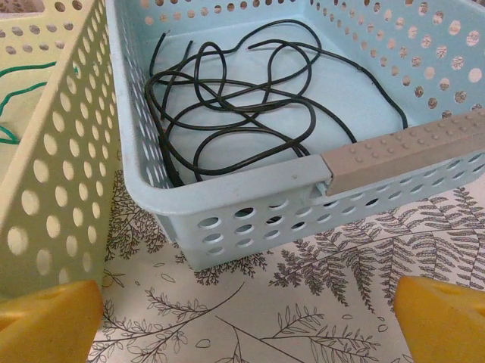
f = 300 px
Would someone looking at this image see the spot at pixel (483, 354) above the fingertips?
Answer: No.
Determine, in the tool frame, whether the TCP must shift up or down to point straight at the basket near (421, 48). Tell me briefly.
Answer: It's up.
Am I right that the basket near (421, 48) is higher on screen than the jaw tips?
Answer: Yes.
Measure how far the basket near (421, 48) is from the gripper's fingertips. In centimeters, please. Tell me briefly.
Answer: Approximately 21.5 centimeters.
